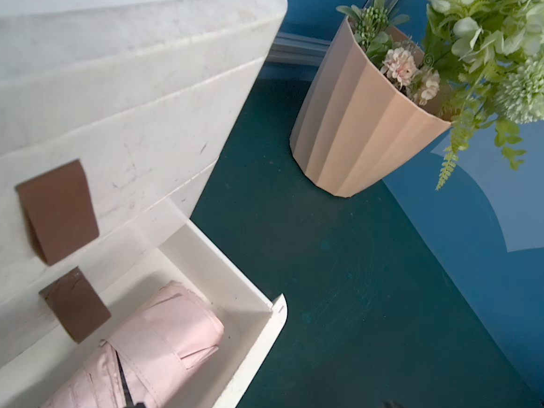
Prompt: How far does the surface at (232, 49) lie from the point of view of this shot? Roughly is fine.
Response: about 13cm

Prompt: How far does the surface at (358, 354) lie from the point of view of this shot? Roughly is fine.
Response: about 37cm

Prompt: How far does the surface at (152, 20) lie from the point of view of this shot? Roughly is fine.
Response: about 10cm

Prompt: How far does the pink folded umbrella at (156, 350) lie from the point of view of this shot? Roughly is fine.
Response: about 22cm

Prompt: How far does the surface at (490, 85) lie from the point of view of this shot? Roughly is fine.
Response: about 34cm

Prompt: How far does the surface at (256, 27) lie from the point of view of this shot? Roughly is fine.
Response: about 13cm

